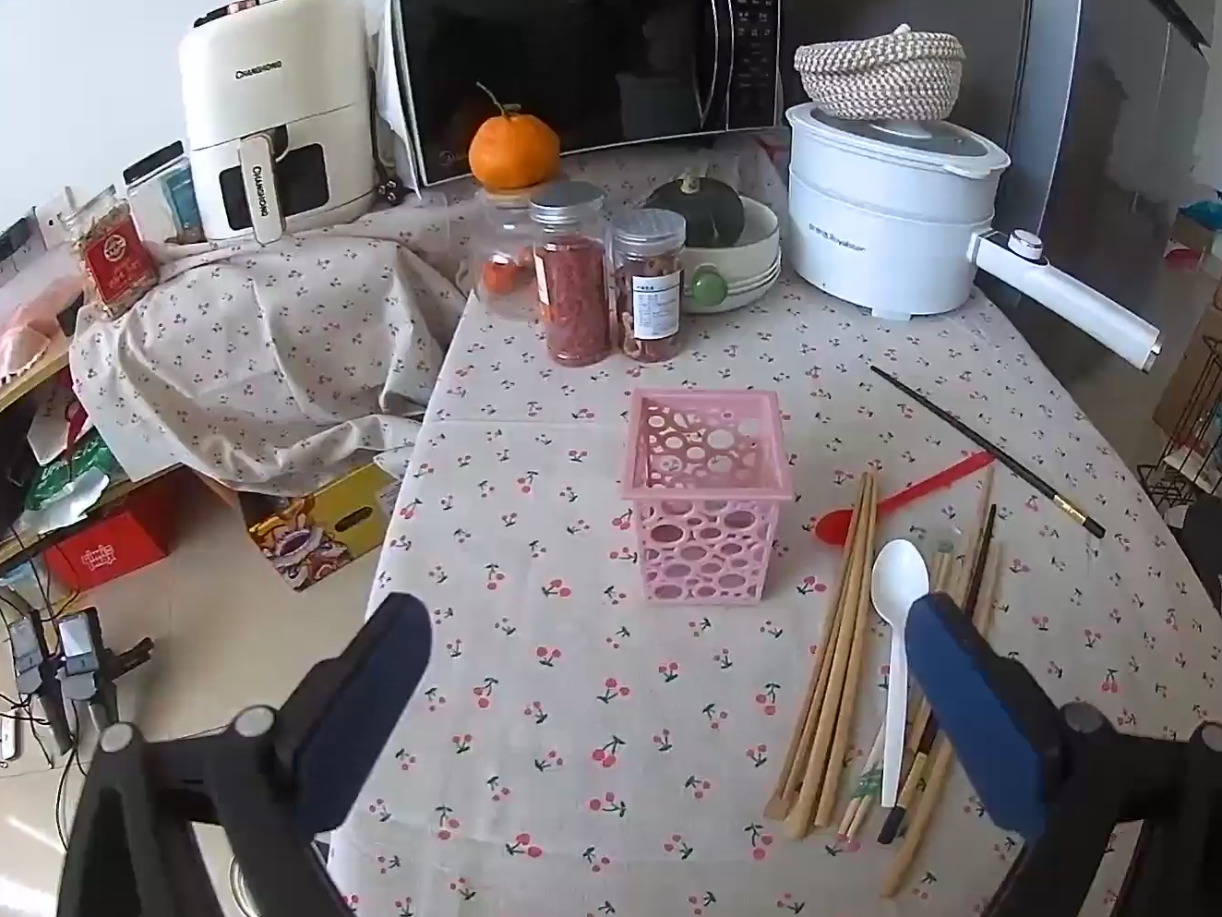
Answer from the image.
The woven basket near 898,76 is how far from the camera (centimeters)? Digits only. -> 40.1
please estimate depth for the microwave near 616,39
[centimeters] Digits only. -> 50.1
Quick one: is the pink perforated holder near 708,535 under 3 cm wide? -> No.
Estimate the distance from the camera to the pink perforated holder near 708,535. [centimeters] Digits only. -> 27.2
